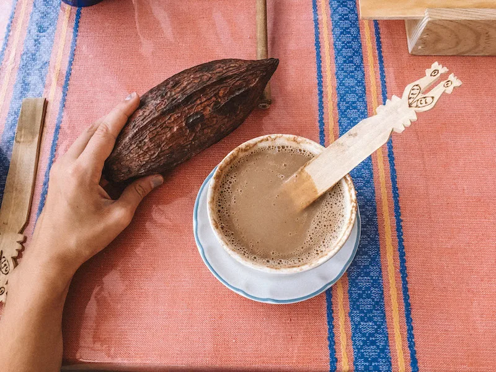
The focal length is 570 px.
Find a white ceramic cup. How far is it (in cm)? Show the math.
Position in the image: (279, 142)
Edges: (217, 168), (347, 237)
Apparent size = √((347 − 217)² + (237 − 168)²) = 147 px
Real size ≈ 12.0 cm
Distance from the camera = focal length × real size / apparent size = 570 × 12.0 / 147 = 46.5 cm
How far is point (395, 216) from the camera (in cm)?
52.5
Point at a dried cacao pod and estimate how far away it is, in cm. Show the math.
Position in the image: (188, 115)
Edges: (103, 172), (273, 58)
Apparent size = √((273 − 103)² + (172 − 58)²) = 205 px
Real size ≈ 18.1 cm
Distance from the camera = focal length × real size / apparent size = 570 × 18.1 / 205 = 50.3 cm
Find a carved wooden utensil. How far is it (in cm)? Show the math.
Position in the image: (367, 137)
Edges: (291, 197), (452, 74)
Apparent size = √((452 − 291)² + (197 − 74)²) = 203 px
Real size ≈ 15.6 cm
Distance from the camera = focal length × real size / apparent size = 570 × 15.6 / 203 = 43.8 cm
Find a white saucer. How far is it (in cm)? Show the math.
Position in the image: (263, 279)
Edges: (196, 245), (336, 281)
Apparent size = √((336 − 196)² + (281 − 245)²) = 145 px
Real size ≈ 12.2 cm
Distance from the camera = focal length × real size / apparent size = 570 × 12.2 / 145 = 48.0 cm
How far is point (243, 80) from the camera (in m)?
0.510
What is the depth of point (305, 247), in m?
0.470
